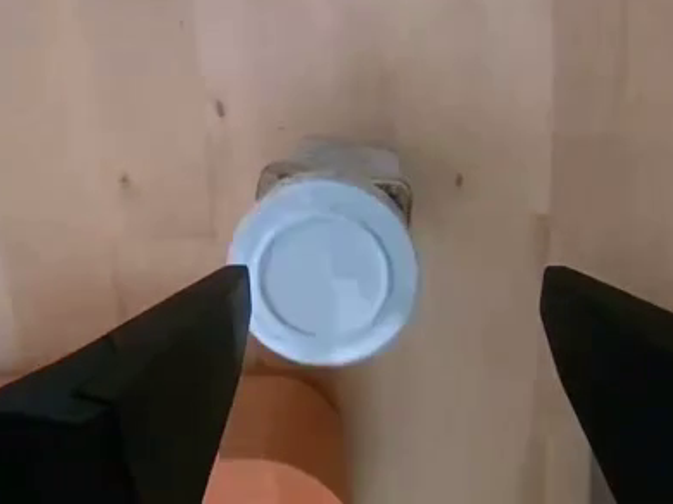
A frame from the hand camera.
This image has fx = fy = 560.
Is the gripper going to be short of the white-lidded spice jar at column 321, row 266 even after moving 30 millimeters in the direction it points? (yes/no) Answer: No.
